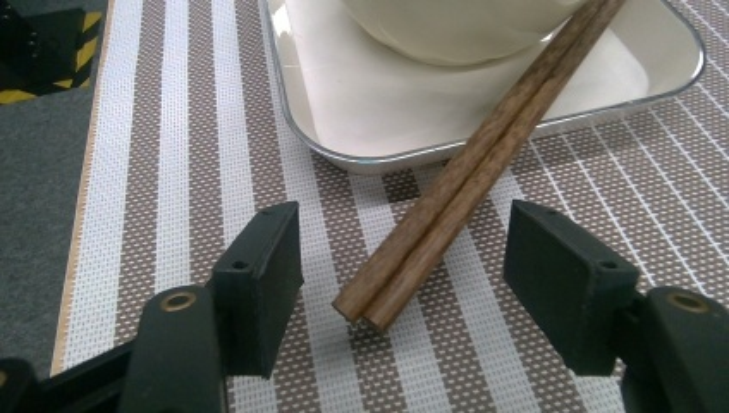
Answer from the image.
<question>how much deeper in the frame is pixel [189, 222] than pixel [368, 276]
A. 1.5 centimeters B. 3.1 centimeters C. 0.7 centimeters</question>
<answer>B</answer>
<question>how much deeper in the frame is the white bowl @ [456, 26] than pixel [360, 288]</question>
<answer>2.2 centimeters</answer>
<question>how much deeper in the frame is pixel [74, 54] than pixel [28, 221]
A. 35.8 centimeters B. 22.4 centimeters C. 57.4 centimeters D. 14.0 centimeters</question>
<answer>B</answer>
